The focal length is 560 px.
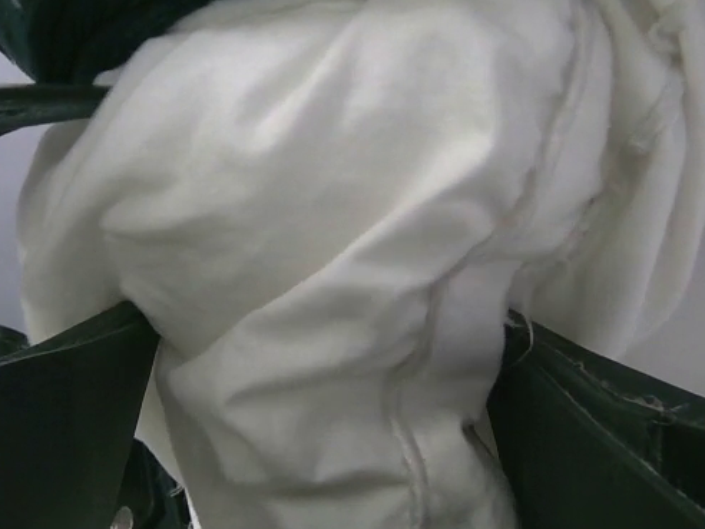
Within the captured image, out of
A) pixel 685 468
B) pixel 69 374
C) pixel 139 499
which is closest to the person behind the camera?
pixel 685 468

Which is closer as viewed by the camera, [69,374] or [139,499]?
[69,374]

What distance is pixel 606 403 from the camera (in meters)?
0.088

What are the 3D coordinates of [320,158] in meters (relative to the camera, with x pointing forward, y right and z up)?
(0.103, -0.006, 0.019)

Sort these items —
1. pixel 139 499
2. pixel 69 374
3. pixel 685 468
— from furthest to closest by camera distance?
pixel 139 499
pixel 69 374
pixel 685 468

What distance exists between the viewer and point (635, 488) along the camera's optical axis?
0.262 ft

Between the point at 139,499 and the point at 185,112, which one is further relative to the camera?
the point at 139,499

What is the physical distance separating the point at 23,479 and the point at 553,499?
90mm

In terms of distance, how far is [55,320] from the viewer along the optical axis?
12.7 cm

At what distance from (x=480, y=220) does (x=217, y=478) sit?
0.255ft

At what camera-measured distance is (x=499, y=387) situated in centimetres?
13.6

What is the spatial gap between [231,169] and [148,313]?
0.039 metres

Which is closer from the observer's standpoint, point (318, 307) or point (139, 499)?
point (318, 307)

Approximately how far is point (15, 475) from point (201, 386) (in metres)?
0.038

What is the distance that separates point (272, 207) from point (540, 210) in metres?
0.051

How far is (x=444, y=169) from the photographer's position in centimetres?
10.0

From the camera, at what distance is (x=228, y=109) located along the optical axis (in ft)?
0.339

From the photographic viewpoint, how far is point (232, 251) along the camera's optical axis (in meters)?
0.110

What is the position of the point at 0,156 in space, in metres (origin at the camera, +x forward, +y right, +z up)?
(0.561, -0.368, 0.112)

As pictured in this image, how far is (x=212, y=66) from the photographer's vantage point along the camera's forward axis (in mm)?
105

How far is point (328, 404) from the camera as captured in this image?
111mm

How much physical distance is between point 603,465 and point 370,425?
0.042 metres

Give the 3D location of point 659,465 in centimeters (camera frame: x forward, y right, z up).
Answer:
(7.4, 3.9, -2.6)
